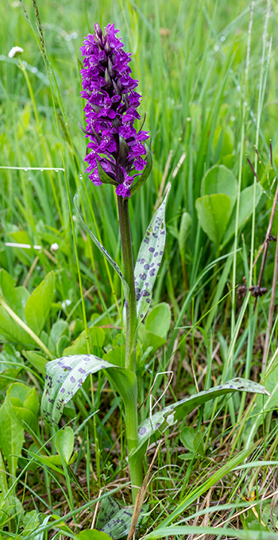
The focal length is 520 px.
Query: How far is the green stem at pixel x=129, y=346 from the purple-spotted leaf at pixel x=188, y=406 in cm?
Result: Around 4.6 cm.
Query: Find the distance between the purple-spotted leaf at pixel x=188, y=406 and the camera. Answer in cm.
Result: It's roughly 28.3 cm from the lens.
